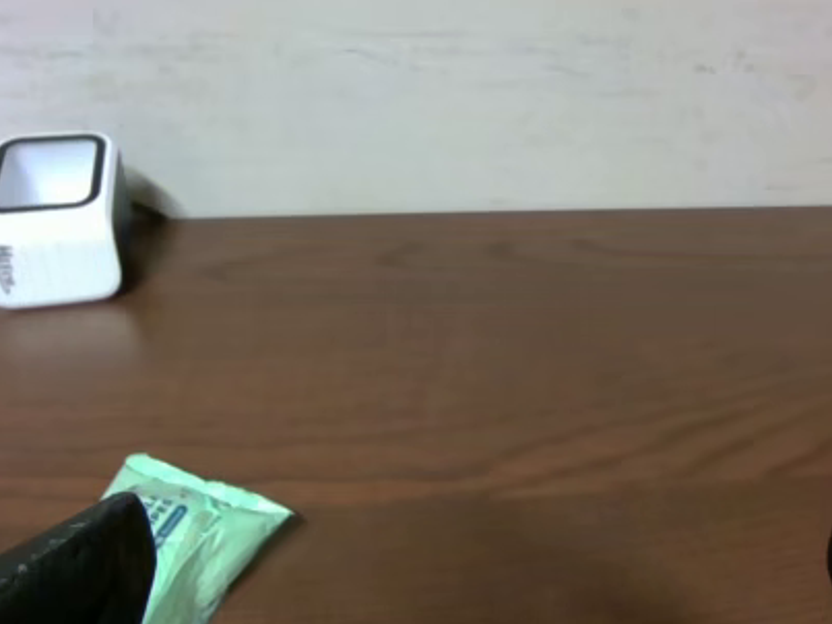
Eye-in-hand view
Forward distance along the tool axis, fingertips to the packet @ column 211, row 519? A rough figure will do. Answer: 14 centimeters
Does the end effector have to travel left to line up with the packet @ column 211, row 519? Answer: Yes
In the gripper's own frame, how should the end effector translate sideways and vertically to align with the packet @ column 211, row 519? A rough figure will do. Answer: Left: 11 centimeters and down: 12 centimeters
